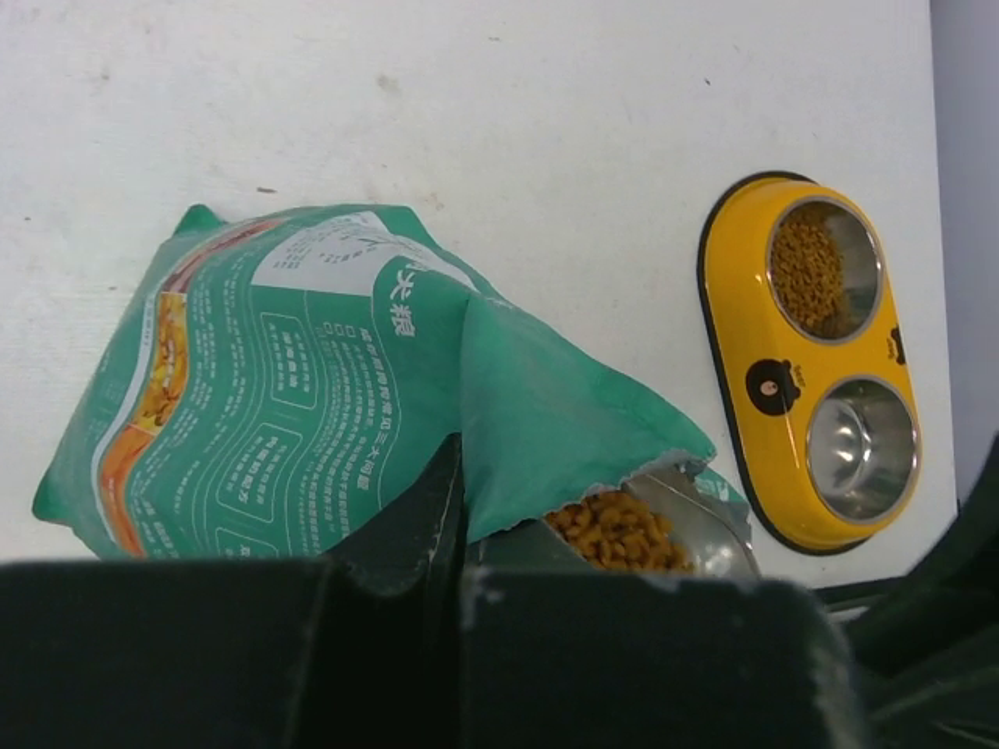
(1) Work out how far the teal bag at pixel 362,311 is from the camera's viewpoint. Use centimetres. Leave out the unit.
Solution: 16.8
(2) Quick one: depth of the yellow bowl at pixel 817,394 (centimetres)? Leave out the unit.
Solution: 54.7
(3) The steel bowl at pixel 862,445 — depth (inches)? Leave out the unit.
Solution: 23.8
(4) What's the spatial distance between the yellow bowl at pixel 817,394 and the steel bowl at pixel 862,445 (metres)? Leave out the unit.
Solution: 0.108
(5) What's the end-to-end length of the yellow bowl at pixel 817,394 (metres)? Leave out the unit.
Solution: 0.365
